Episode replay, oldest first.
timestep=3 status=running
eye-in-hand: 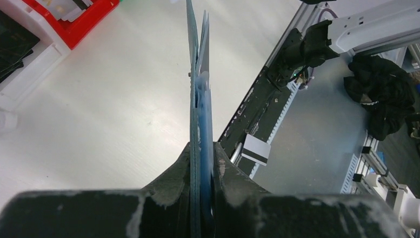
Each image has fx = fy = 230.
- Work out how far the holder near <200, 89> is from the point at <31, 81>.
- 12.7 inches
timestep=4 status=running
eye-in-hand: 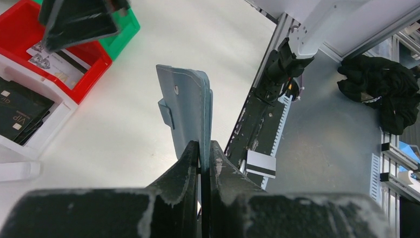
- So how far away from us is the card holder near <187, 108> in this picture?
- 6.0 inches
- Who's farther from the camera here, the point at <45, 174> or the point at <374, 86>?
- The point at <374, 86>
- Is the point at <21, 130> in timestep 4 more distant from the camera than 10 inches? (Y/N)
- Y
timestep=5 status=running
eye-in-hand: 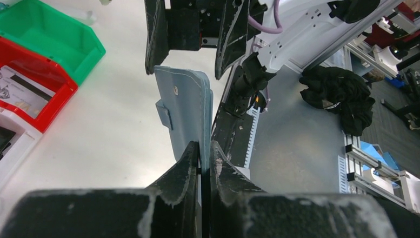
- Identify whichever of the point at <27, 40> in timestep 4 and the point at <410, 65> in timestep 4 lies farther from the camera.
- The point at <410, 65> in timestep 4
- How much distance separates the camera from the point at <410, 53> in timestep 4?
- 46.7 inches
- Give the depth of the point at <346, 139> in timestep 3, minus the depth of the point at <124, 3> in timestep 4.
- 20.8 inches
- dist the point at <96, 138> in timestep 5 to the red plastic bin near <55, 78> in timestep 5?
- 5.8 inches
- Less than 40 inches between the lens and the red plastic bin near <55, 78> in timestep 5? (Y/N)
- Y
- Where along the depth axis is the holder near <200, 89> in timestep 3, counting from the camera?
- 4.5 inches
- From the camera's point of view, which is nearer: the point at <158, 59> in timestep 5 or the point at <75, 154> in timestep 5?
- The point at <158, 59> in timestep 5
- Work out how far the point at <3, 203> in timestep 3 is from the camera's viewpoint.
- 12.7 inches
